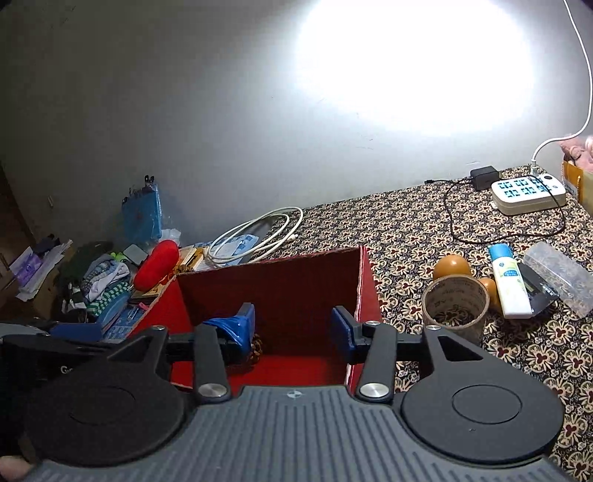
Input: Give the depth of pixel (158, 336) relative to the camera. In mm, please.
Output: 79
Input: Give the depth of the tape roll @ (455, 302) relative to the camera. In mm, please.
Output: 290
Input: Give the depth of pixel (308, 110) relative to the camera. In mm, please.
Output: 588
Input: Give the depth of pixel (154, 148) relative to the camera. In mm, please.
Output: 748
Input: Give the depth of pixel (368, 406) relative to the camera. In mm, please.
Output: 54
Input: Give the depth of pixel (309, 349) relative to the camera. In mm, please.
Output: 326
